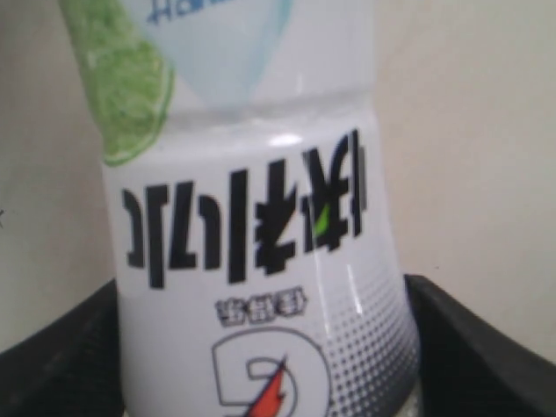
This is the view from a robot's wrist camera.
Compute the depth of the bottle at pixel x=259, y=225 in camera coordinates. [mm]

66 millimetres

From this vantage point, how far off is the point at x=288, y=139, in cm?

6.6 centimetres

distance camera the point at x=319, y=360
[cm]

7.1 centimetres

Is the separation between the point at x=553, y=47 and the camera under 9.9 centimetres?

no

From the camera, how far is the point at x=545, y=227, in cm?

19.6 centimetres

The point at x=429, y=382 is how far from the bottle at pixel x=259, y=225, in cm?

6.3 centimetres

